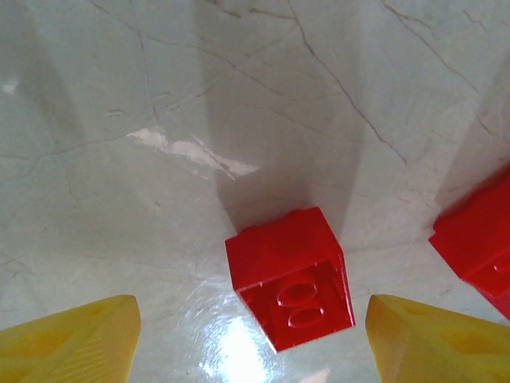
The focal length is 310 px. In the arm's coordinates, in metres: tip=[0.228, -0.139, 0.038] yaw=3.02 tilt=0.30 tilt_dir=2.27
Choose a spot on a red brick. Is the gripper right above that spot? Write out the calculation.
Red brick: pixel (291, 278)
Spot straight below the gripper: (252, 308)
Error right in the picture ≈ 0.012 m
Error up in the picture ≈ 0.009 m
Picture right, in the arm's axes = (cos(yaw), sin(yaw)) = (cos(3.02), sin(3.02)) = (-0.993, 0.121)
Picture up, in the arm's axes = (-sin(yaw), cos(yaw)) = (-0.121, -0.993)
Move = error right × picture right + error up × picture up = 0.012 × (-0.993, 0.121) + 0.009 × (-0.121, -0.993) = (-0.013, -0.007) m
Target = tip + move = (0.228, -0.139) + (-0.013, -0.007) = (0.215, -0.146) m
Distance to move = √((-0.013)² + (-0.007)²) = 0.015 m
Lined up (within 0.02 m)? 0.015 < 0.02, so yes
